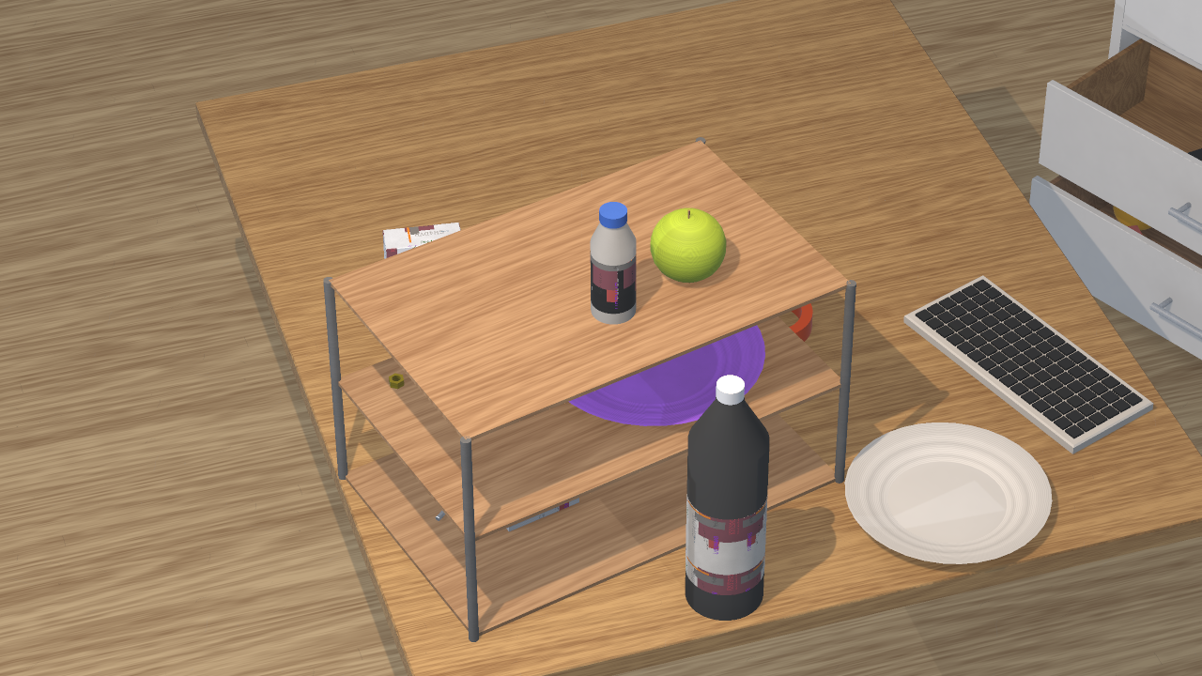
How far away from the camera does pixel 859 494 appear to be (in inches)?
146.43

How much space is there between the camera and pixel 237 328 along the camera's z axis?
5055 millimetres

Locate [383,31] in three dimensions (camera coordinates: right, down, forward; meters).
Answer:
(-0.381, -0.537, 5.665)

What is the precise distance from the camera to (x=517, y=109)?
431.2 centimetres

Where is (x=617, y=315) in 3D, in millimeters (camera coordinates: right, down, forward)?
(18, -24, 3508)

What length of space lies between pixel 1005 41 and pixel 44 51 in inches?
65.88

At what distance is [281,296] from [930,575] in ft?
2.996

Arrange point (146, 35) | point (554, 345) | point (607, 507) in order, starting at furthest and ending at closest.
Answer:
point (146, 35)
point (607, 507)
point (554, 345)

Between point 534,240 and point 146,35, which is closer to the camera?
point 534,240

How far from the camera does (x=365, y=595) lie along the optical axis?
15.114 feet

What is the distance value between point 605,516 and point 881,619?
96.5cm

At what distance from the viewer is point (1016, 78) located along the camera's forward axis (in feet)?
18.217

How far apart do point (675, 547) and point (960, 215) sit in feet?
2.355

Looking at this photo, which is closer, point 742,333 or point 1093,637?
point 742,333

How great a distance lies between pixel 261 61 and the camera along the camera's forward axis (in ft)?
18.365

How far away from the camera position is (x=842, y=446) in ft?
12.199

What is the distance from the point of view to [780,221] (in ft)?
11.979
